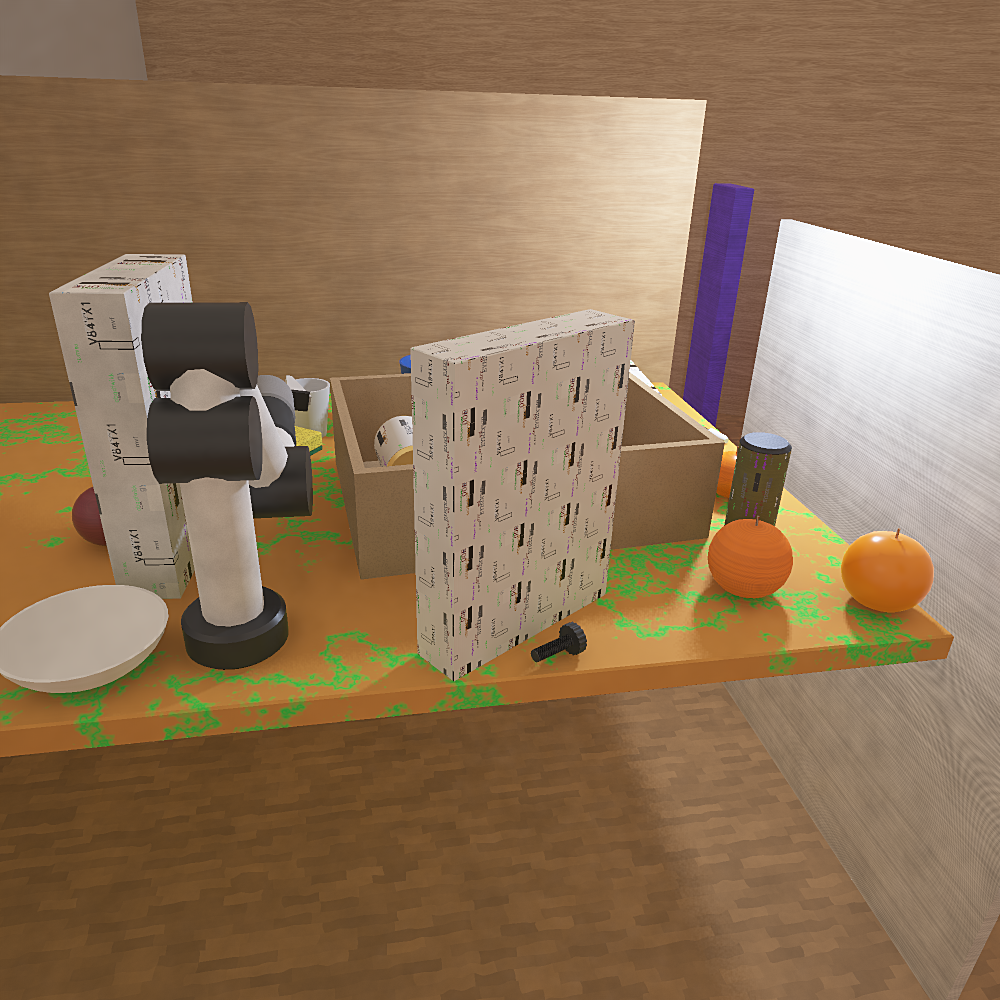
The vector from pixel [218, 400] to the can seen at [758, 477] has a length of twenty-one inches.
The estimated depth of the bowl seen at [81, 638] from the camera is twenty-seven inches.
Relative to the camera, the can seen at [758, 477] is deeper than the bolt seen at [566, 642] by five inches.
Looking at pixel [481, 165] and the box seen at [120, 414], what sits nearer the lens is the box seen at [120, 414].
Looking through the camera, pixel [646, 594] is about thirty-one inches away.
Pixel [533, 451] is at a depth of twenty-five inches.
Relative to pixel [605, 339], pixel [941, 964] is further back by sixteen inches.
